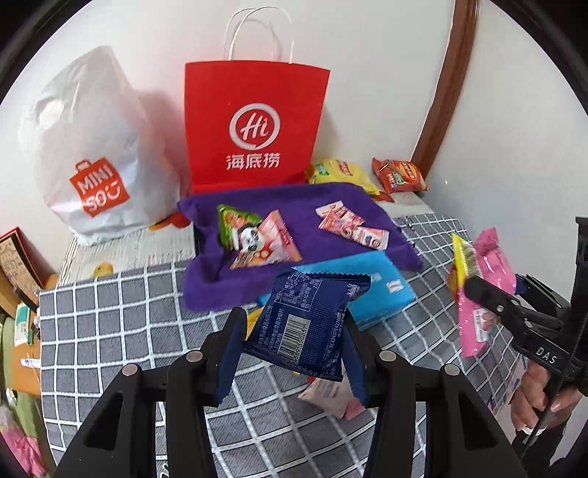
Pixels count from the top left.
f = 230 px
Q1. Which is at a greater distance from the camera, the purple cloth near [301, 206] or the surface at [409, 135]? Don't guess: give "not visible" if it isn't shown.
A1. surface at [409, 135]

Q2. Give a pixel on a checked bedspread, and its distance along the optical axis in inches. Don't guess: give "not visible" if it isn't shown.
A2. [110, 313], 8.8 inches

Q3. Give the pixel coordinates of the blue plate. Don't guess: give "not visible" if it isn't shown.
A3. not visible

